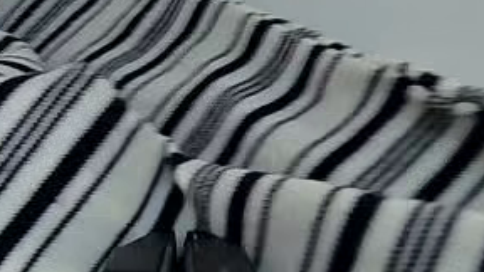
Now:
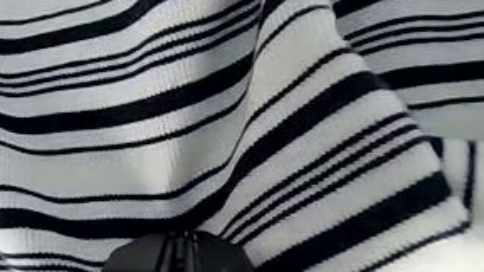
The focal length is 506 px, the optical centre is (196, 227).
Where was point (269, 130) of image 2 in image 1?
moved
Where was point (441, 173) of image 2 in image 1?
moved
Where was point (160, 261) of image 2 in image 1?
on the gripper
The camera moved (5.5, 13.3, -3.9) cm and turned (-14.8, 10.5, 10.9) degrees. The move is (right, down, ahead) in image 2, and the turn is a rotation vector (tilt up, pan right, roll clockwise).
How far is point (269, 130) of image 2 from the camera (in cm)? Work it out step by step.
Same point in image 1: it moved, so can't triangulate
Estimated depth ≈ 9.3 cm
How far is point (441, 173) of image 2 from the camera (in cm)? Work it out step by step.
Same point in image 1: it moved, so can't triangulate
Estimated depth ≈ 8.2 cm
